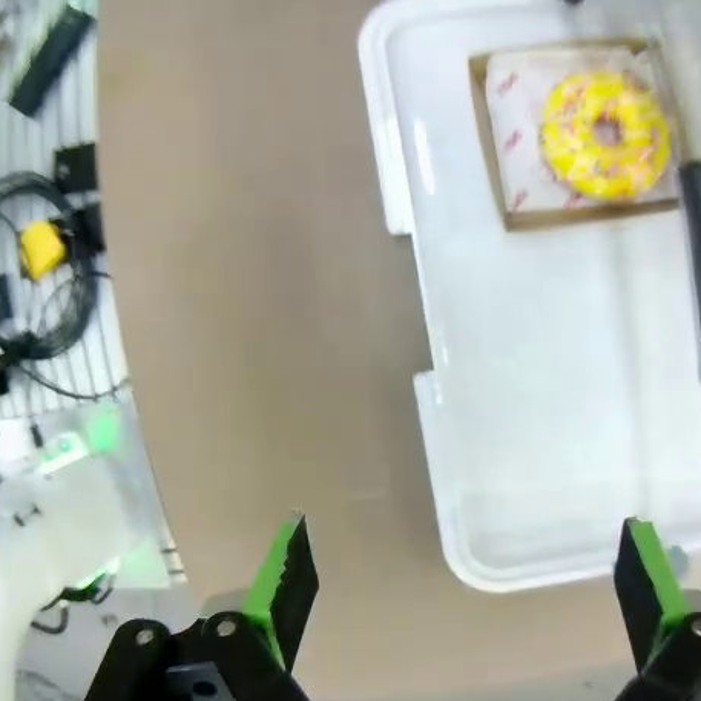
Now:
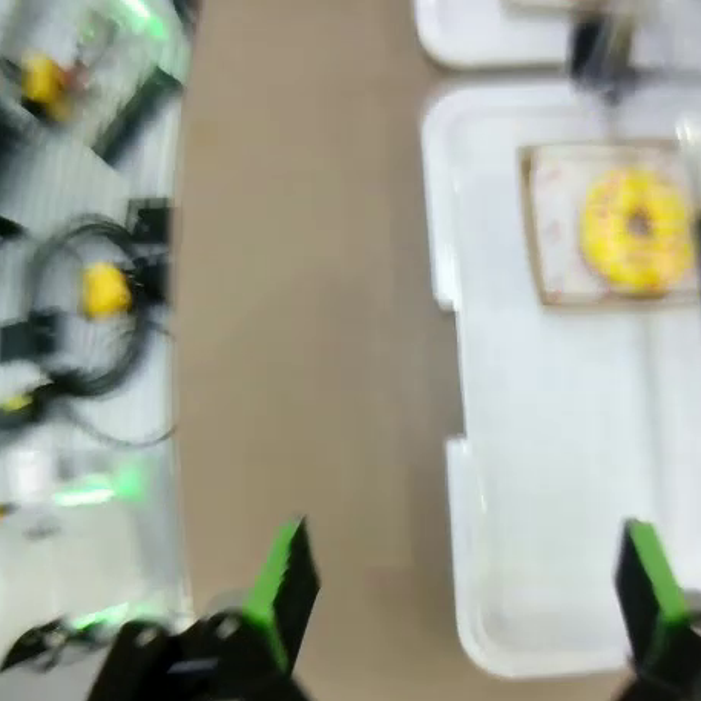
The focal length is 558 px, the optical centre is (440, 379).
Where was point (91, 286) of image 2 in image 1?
[29, 246]
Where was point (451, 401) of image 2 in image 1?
[416, 330]
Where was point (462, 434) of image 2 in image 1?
[430, 368]
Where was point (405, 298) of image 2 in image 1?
[357, 225]
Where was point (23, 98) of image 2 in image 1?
out of view
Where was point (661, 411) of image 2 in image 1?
[637, 327]
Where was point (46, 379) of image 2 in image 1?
[0, 349]
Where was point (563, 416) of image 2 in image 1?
[535, 338]
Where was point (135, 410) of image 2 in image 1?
[93, 360]
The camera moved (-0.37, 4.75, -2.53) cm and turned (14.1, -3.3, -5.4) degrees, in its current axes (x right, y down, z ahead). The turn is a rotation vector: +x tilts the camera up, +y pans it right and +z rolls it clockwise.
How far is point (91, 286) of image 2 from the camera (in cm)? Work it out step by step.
Same point in image 1: (29, 246)
Lens distortion: too large to triangulate
Depth by eye ≈ 58.3 cm
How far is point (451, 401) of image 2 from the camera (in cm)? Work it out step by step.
Same point in image 1: (416, 330)
Lens distortion: small
Corrected for the turn = (416, 330) rotated by (-14.1, 3.3, 5.4) degrees = (446, 467)
Parallax in y = 467 − 401 = 66 px
Pixels from centre = 467 − 379 = 88 px
Depth = (focal length × move down − pixels from centre × move ahead) ÷ parallax = (558 × 4.75 − 88 × (-2.53)) ÷ 66 = (2650.5 − (-222.64)) ÷ 66 = 2873.14 ÷ 66 = 43.5 cm
